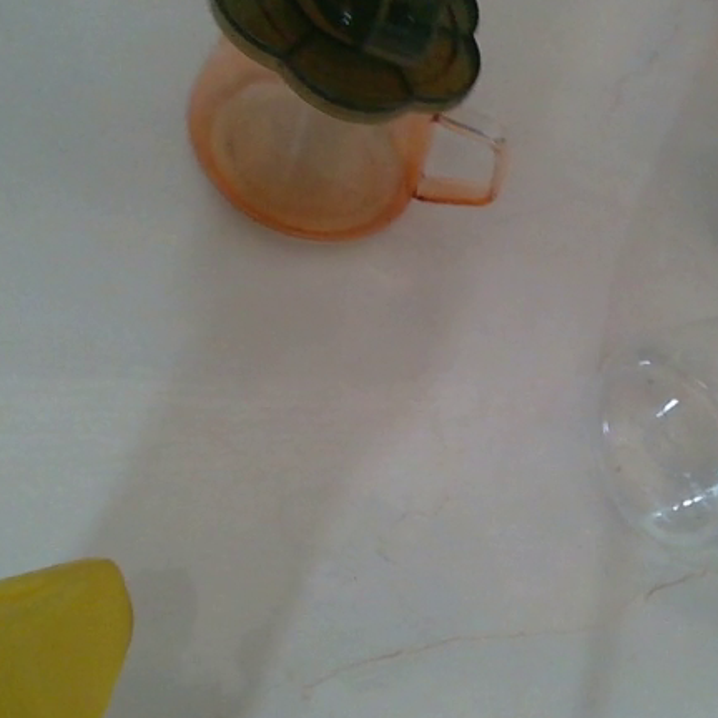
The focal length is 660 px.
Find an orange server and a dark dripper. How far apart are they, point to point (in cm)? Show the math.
Orange server: pixel (311, 153), depth ~ 29.6 cm
Dark dripper: pixel (348, 22), depth ~ 19.6 cm
Gap in the image plane ~ 3.3 cm
Depth gap = 29.6 - 19.6 = 10.0 cm
Distance = sqrt(gap in the image plane**2 + depth gap**2) = sqrt(3.3**2 + 10.0**2) = 10.5 cm
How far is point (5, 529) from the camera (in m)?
0.208
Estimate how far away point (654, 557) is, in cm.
29.9
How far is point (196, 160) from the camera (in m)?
0.278
